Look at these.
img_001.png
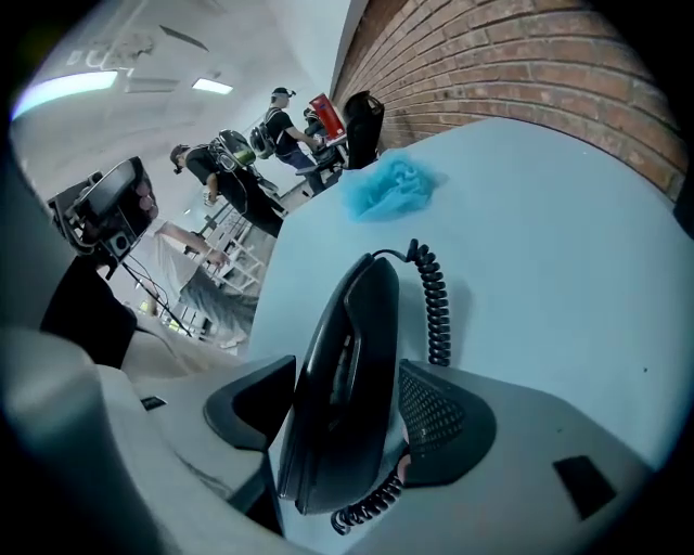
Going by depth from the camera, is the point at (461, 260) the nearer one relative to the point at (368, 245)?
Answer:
Yes
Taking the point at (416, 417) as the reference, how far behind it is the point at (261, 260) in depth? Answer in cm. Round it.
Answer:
219 centimeters
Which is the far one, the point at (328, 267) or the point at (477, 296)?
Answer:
The point at (328, 267)
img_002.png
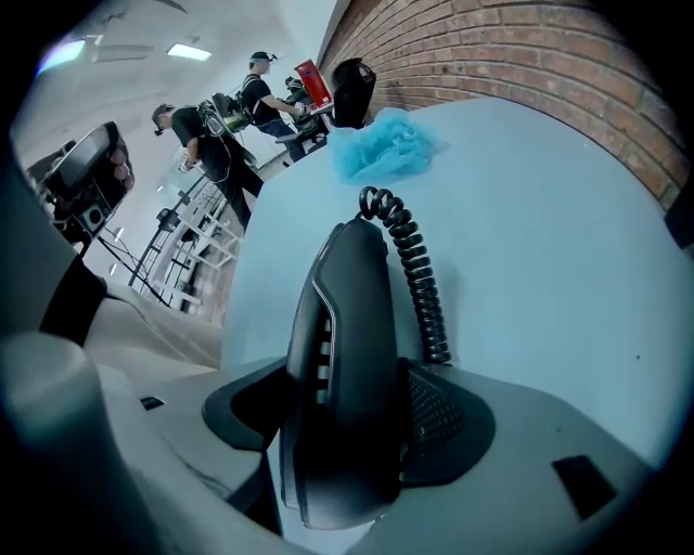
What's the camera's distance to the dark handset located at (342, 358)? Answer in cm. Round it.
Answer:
8 centimeters
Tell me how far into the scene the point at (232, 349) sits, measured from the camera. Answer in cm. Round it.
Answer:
17 centimeters
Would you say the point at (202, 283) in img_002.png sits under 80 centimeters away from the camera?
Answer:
No
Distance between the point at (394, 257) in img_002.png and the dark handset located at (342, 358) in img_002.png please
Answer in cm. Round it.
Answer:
10 centimeters
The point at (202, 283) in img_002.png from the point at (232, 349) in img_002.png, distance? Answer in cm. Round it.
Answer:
279 centimeters
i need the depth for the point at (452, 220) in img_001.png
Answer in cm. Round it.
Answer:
17 centimeters
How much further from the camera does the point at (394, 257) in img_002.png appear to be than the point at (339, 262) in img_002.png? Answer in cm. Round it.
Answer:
5 centimeters
